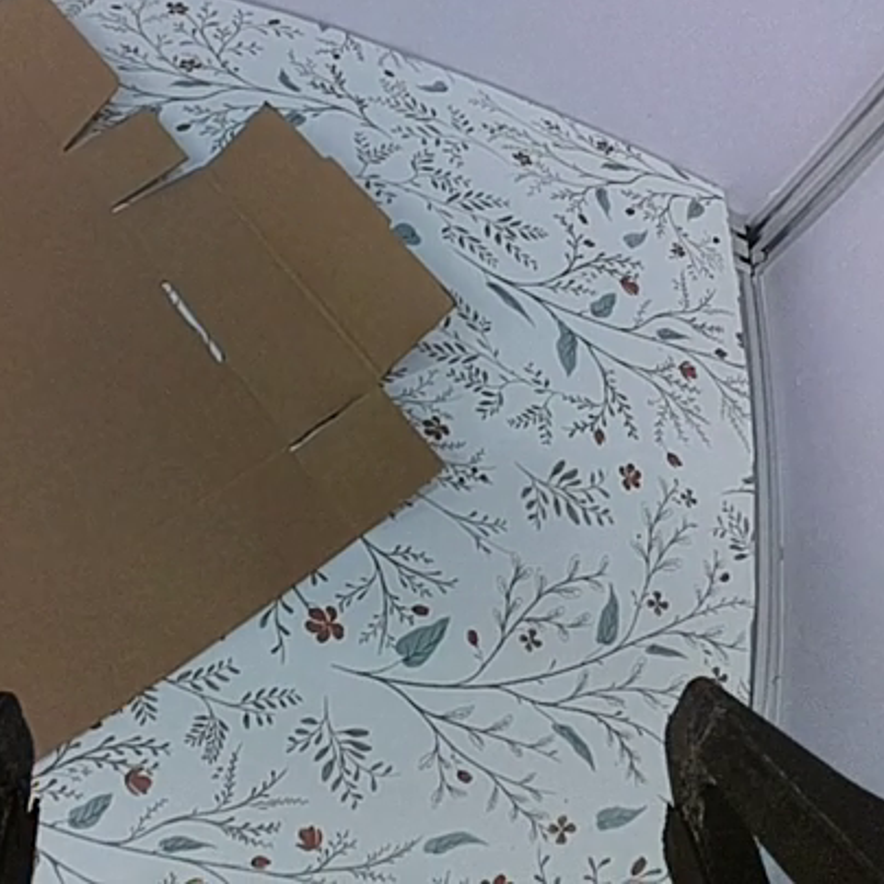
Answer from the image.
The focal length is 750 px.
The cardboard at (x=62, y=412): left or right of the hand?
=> Left.
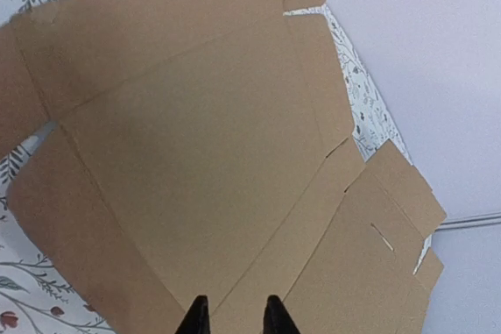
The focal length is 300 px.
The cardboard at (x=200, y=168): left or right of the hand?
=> Left.
